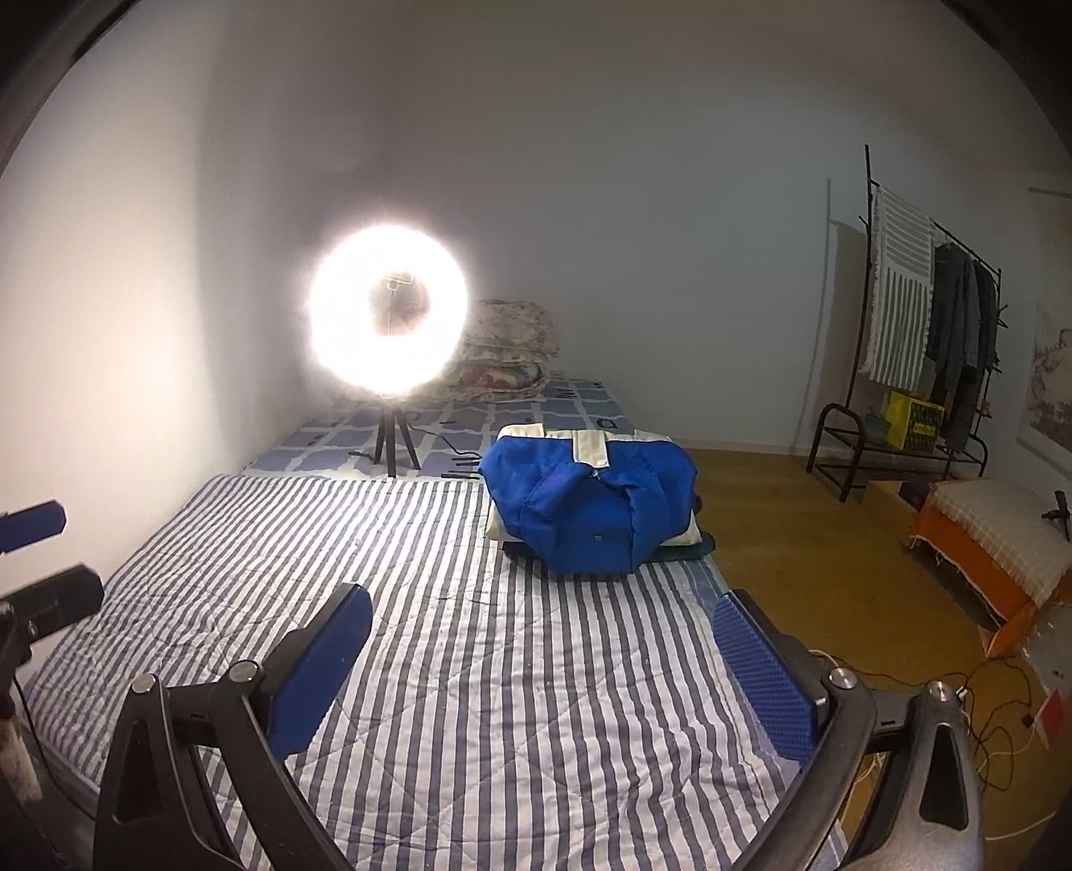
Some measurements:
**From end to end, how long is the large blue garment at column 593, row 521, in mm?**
approx. 276 mm

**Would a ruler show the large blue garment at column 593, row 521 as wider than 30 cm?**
no

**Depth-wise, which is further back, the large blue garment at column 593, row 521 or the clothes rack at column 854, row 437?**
the clothes rack

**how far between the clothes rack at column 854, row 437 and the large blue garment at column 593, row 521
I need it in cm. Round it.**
approx. 187 cm

